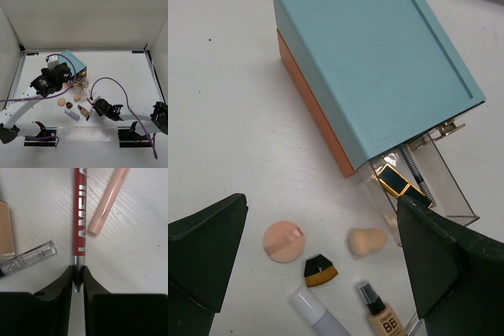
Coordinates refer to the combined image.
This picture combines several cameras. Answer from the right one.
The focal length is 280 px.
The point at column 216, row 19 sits 46cm from the camera.
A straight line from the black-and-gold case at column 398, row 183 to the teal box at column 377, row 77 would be 13cm long.
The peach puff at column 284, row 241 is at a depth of 40cm.
